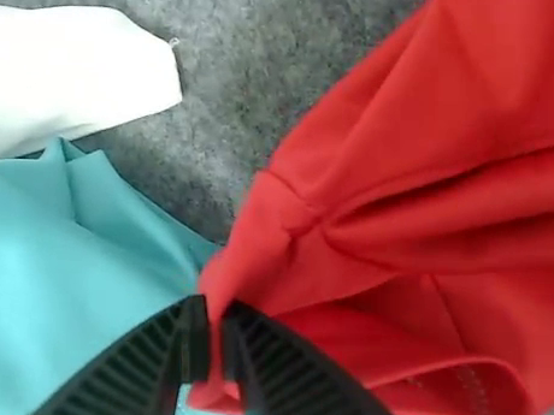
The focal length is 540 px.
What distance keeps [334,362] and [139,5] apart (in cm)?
13.1

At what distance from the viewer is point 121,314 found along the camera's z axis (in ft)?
0.48

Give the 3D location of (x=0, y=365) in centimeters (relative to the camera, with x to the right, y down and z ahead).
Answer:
(-7.1, 4.1, 13.6)

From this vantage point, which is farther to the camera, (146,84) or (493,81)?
(146,84)

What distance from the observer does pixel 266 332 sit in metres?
0.12

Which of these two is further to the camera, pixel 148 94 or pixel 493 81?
pixel 148 94

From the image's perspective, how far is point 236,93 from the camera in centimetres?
17.3

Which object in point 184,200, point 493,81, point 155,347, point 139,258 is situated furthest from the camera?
point 184,200

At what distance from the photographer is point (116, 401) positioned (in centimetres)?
9.1

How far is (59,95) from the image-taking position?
17.0 centimetres

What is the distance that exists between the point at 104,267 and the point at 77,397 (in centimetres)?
6.2

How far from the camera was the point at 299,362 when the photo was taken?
0.341ft

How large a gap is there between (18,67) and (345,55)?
0.329 ft

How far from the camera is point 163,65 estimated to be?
0.17 metres

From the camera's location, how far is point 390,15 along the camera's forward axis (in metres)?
0.16

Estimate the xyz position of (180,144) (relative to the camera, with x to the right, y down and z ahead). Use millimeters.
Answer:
(-32, -21, 178)

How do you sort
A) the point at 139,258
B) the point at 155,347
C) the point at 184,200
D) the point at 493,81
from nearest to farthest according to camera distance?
the point at 155,347 < the point at 493,81 < the point at 139,258 < the point at 184,200

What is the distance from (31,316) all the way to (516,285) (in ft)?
0.42

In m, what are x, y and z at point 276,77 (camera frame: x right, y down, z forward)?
(0.000, -0.040, 0.170)

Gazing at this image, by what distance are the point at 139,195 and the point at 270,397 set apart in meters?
0.10

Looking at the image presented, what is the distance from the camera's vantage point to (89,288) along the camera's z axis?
0.15 m

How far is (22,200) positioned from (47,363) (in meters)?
0.04
